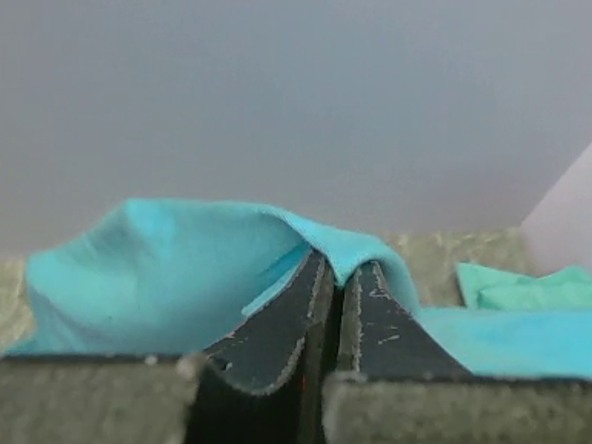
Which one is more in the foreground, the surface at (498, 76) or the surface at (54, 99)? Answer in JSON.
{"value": "surface at (54, 99)"}
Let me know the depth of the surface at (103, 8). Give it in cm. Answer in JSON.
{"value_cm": 50.8}
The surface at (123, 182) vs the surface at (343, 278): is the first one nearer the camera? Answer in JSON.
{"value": false}
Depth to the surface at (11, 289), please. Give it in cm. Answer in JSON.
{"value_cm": 69.3}
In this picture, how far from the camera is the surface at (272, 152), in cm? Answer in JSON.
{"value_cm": 70.8}
